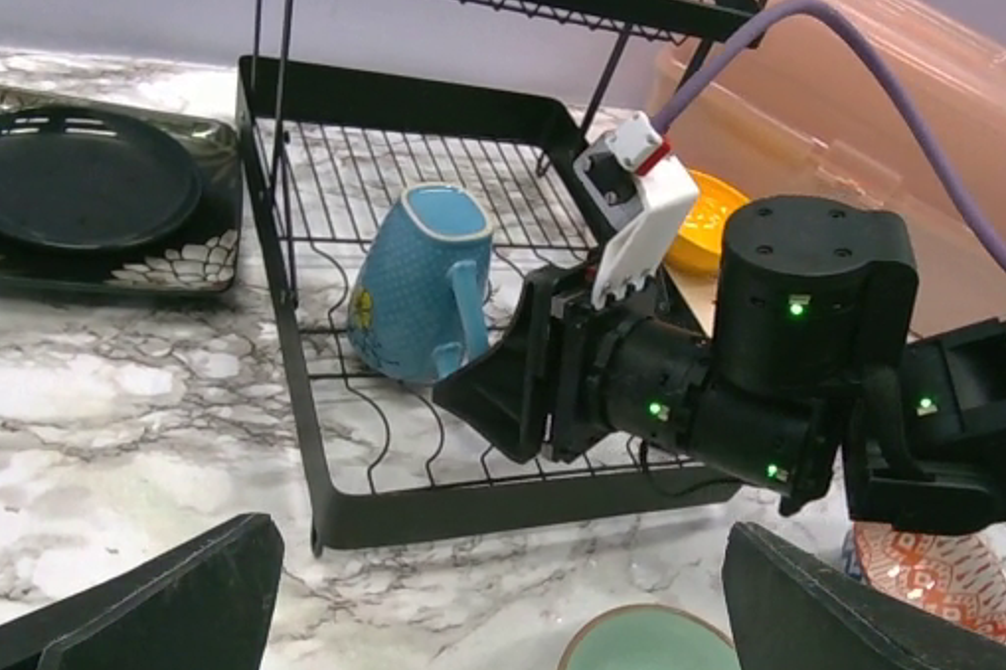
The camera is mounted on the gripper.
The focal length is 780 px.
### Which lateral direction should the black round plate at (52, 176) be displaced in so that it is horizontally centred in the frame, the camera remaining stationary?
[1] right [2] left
1

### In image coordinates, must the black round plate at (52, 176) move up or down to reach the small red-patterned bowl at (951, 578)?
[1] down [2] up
1

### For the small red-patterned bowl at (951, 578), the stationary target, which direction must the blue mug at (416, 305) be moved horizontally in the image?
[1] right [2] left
1

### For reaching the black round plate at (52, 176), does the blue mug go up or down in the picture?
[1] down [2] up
2

